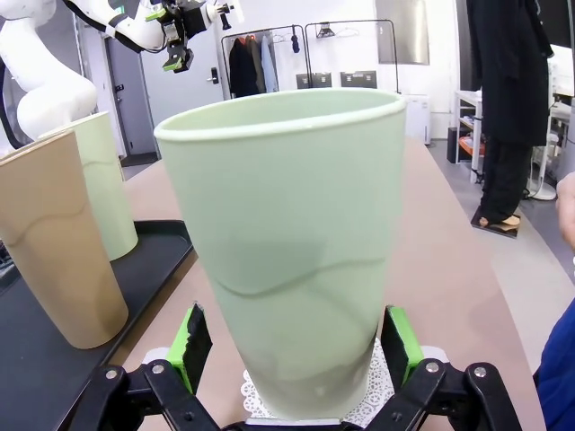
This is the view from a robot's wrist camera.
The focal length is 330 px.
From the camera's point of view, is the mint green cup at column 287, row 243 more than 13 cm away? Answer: no
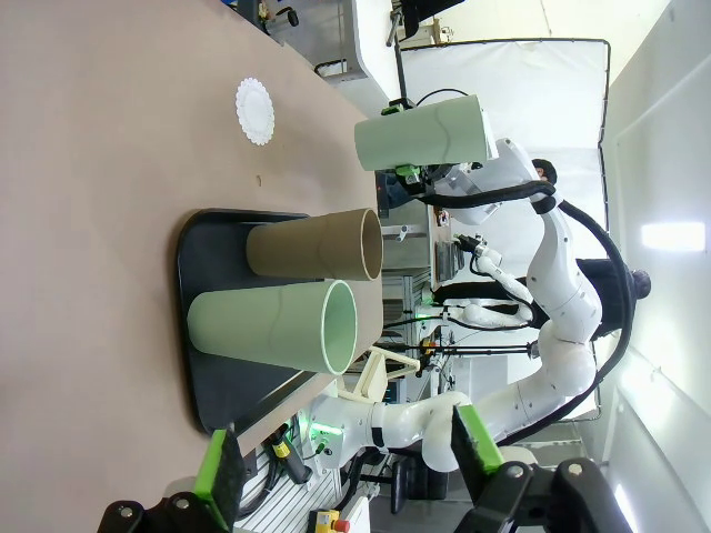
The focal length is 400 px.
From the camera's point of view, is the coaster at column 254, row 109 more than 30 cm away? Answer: yes
